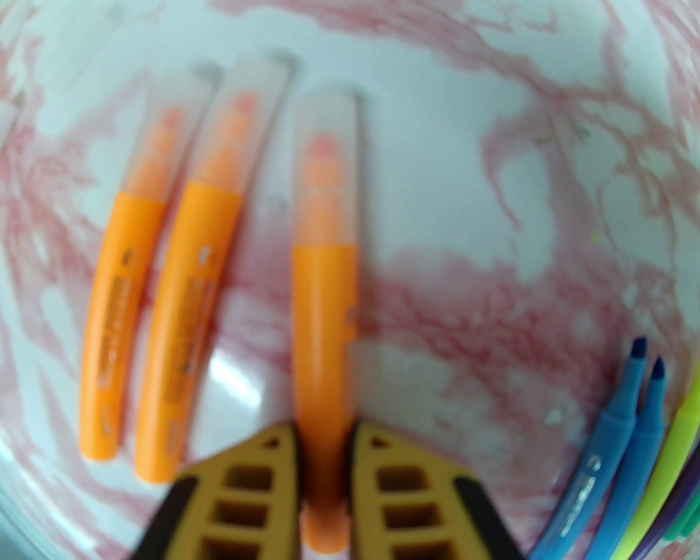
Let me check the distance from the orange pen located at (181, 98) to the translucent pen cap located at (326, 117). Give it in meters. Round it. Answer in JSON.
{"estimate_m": 0.05}
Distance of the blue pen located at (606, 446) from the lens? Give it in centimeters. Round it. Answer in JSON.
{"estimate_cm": 8}
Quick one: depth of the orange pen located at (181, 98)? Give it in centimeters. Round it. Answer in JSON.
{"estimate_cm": 9}
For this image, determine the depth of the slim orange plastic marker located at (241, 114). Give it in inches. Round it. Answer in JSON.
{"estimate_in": 4}
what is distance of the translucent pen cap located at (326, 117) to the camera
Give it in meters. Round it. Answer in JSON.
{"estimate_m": 0.08}
